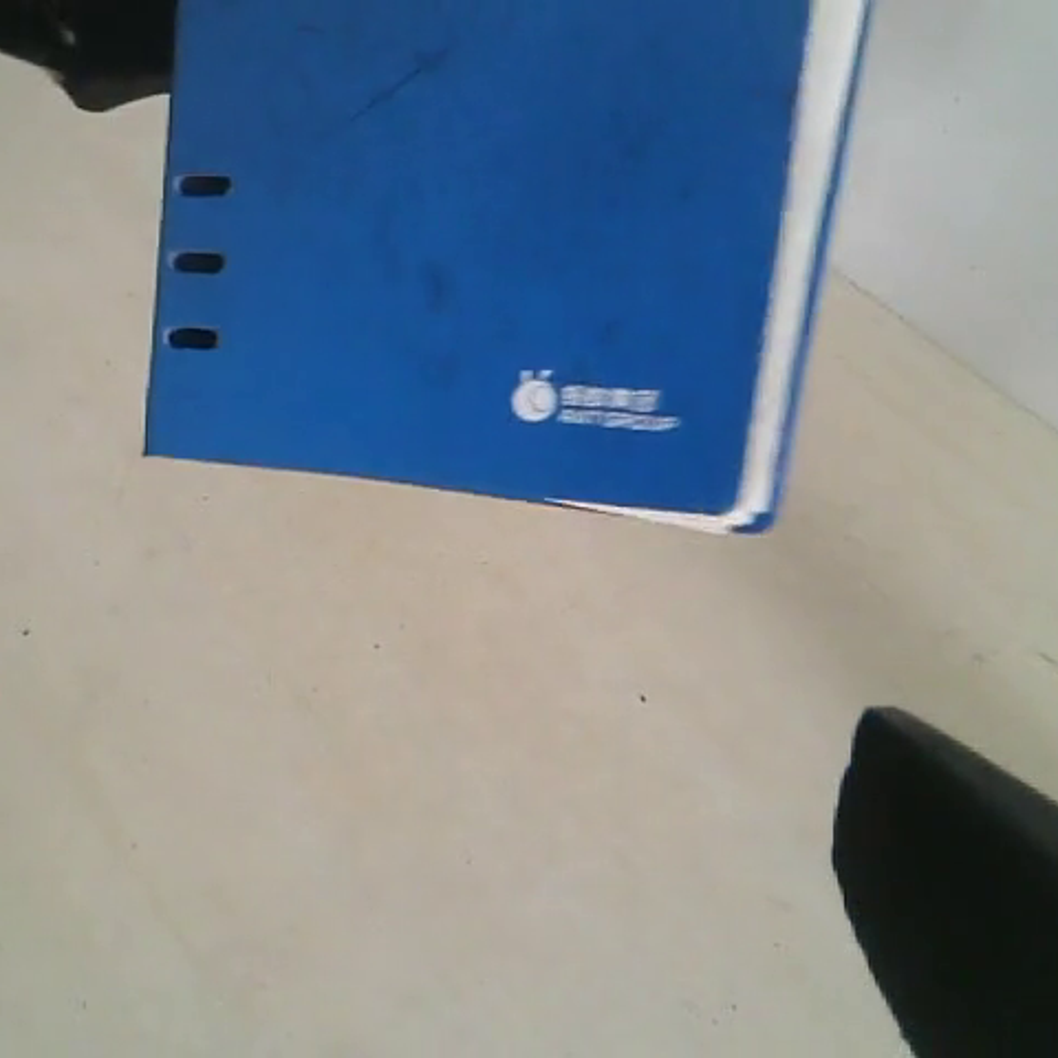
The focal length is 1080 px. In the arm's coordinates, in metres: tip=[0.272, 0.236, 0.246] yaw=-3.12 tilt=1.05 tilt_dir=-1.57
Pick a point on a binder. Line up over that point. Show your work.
Binder: at (466, 221)
Where the gripper would land: below the picture
Gap right in the picture ≈ 0.004 m
Gap up in the picture ≈ 0.063 m
Picture right, in the arm's axes = (cos(yaw), sin(yaw)) = (cos(-3.12), sin(-3.12)) = (-1.000, -0.022)
Picture up, in the arm's axes = (-sin(yaw), cos(yaw)) = (0.022, -1.000)
Move = gap right · picture right + gap up · picture up = 0.004 · (-1.000, -0.022) + 0.063 · (0.022, -1.000) = (-0.003, -0.063) m
Target = tip + move = (0.272, 0.236) + (-0.003, -0.063) = (0.269, 0.173) m
Distance to move = √((-0.003)² + (-0.063)²) = 0.063 m
Lined up to begin with (within 0.02 m)? 0.063 ≥ 0.02, so no
